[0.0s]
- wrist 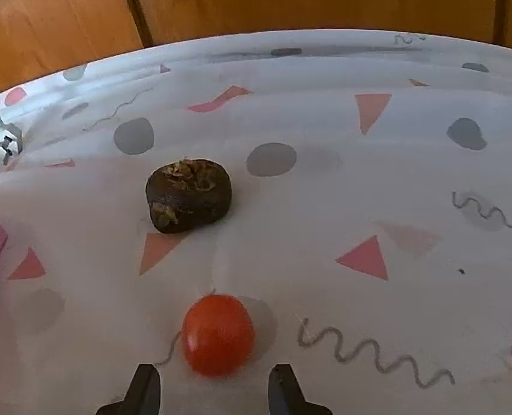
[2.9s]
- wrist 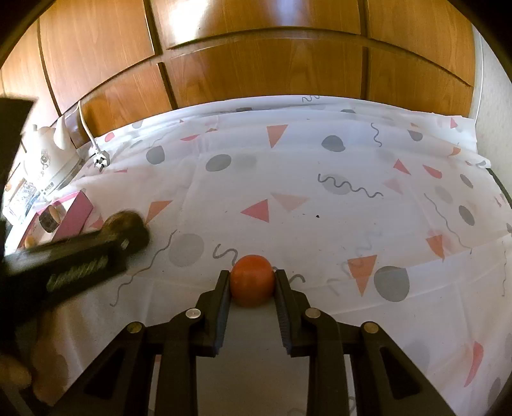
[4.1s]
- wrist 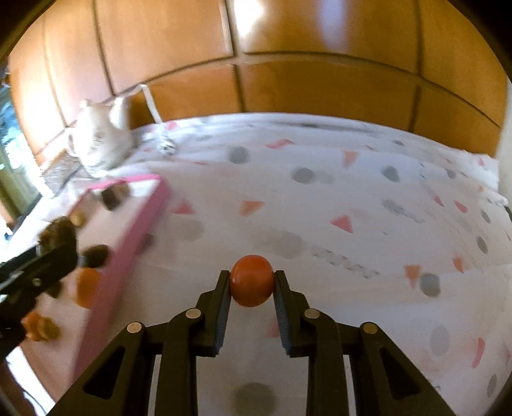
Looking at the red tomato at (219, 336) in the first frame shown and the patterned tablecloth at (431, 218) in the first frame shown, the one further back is the patterned tablecloth.
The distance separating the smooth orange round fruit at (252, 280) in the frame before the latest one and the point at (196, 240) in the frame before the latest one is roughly 2.6 inches.
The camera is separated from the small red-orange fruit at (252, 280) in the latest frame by 4.1 inches.
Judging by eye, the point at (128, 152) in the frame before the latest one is 11.7 inches from the camera.
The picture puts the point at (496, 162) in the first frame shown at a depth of 8.0 inches.
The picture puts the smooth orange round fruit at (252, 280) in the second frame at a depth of 4.1 inches.
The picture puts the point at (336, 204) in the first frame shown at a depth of 7.5 inches.
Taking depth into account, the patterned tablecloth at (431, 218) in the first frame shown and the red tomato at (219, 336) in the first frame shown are 5.0 inches apart.
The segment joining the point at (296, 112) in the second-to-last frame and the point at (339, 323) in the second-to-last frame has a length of 12.1 inches.
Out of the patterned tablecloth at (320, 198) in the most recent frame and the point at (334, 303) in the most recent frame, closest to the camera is the point at (334, 303) in the most recent frame.
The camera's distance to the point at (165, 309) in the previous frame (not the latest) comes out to 4.5 inches.
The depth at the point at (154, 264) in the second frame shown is 5.4 inches.
